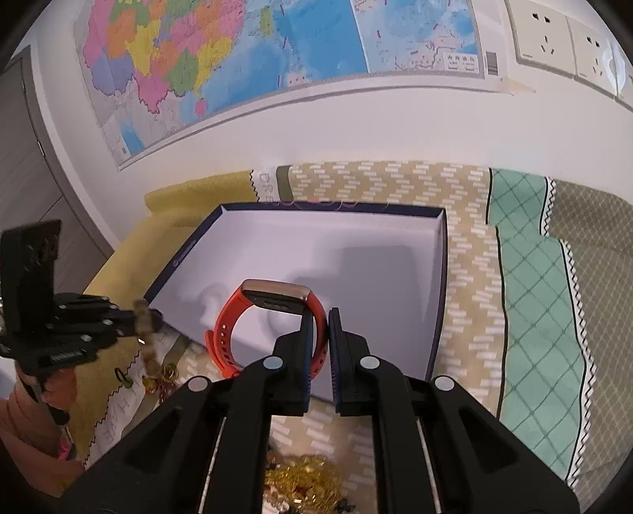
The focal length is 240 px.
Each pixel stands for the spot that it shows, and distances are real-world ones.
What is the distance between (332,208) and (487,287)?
6.94 inches

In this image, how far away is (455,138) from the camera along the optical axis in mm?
229

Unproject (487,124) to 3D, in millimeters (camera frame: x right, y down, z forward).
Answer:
(192, -149, 199)

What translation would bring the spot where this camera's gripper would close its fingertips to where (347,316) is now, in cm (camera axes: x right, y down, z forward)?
(2.2, 1.4, 6.3)

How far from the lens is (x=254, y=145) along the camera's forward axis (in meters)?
0.346

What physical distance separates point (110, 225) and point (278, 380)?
58.80 inches

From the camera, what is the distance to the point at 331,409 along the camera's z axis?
0.469 feet

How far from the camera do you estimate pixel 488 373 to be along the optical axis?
0.409 ft

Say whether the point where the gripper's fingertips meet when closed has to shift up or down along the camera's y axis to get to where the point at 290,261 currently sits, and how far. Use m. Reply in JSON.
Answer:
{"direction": "up", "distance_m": 0.029}

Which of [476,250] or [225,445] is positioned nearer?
[225,445]

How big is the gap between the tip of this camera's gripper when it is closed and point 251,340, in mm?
99

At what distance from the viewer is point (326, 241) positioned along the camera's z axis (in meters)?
0.256

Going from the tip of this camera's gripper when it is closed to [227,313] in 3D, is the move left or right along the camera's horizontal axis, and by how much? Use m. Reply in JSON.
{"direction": "left", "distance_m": 0.055}

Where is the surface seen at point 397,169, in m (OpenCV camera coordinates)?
(0.094, -0.104, 0.272)

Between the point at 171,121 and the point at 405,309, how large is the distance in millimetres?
498

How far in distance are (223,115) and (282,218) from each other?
0.208 m

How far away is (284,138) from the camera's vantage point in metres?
0.320

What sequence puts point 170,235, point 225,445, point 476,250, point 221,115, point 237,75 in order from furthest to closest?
point 170,235
point 221,115
point 237,75
point 476,250
point 225,445

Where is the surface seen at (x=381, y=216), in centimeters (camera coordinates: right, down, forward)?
(6.5, -3.9, 24.2)

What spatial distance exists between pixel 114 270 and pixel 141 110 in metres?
0.350

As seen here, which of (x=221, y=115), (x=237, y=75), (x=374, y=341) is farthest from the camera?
(x=221, y=115)

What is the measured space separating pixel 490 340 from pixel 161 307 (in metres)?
0.330

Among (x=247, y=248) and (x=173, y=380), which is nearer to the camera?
(x=173, y=380)

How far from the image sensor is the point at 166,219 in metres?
0.459

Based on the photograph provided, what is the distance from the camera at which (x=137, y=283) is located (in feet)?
1.018

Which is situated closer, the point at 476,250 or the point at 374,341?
the point at 374,341

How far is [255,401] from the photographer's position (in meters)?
0.059
